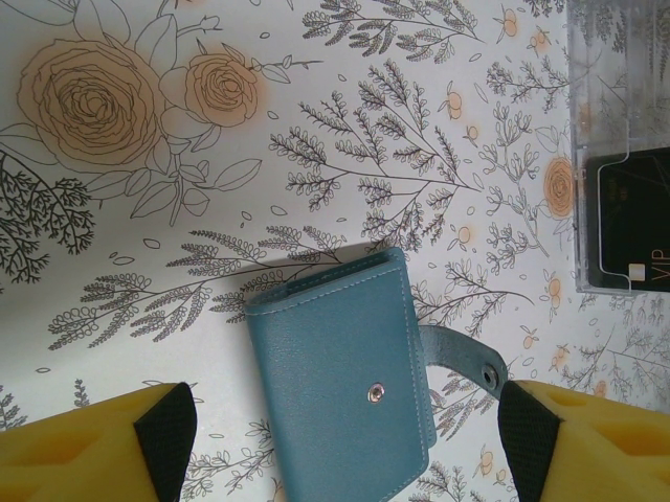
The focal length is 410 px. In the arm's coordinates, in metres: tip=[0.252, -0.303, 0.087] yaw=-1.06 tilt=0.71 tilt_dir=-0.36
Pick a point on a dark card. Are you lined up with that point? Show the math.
Dark card: at (631, 225)
Spot straight below the gripper: (254, 348)
Gap right in the image ~ 0.247 m
Gap up in the image ~ 0.045 m
Image right, in the arm's axes = (cos(yaw), sin(yaw)) = (cos(-1.06), sin(-1.06)) = (0.489, -0.872)
Image up, in the arm's axes = (-sin(yaw), cos(yaw)) = (0.872, 0.489)
Move = gap right * image right + gap up * image up = 0.247 * (0.489, -0.872) + 0.045 * (0.872, 0.489) = (0.160, -0.193) m
Goal = tip + move = (0.252, -0.303) + (0.160, -0.193) = (0.412, -0.496) m
Length of the move = sqrt(0.160**2 + (-0.193)**2) = 0.251 m
Lined up (within 0.02 m)? 0.251 >= 0.02, so no
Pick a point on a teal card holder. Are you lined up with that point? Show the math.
Teal card holder: at (341, 377)
Spot straight below the gripper: (254, 348)
Gap right in the image ~ 0.036 m
Gap up in the image ~ -0.016 m
Image right, in the arm's axes = (cos(yaw), sin(yaw)) = (cos(-1.06), sin(-1.06)) = (0.489, -0.872)
Image up, in the arm's axes = (-sin(yaw), cos(yaw)) = (0.872, 0.489)
Move = gap right * image right + gap up * image up = 0.036 * (0.489, -0.872) + (-0.016) * (0.872, 0.489) = (0.004, -0.039) m
Goal = tip + move = (0.252, -0.303) + (0.004, -0.039) = (0.256, -0.342) m
Length of the move = sqrt(0.004**2 + (-0.039)**2) = 0.039 m
Lined up (within 0.02 m)? 0.039 >= 0.02, so no
